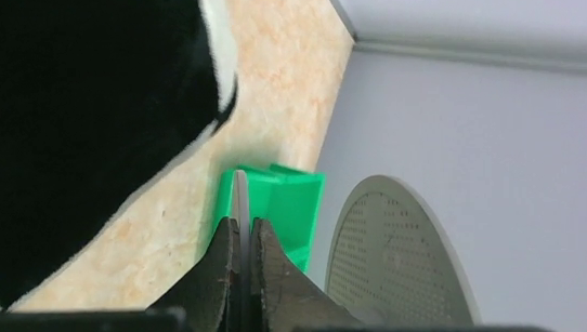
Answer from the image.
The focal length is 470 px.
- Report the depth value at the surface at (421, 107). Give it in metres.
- 0.895 metres
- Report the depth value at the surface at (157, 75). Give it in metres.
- 0.213 metres
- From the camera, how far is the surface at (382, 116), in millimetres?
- 919 millimetres
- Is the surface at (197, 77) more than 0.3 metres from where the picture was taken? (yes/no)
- no
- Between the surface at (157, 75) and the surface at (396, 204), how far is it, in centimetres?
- 12.1 centimetres
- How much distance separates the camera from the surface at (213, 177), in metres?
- 0.591 metres
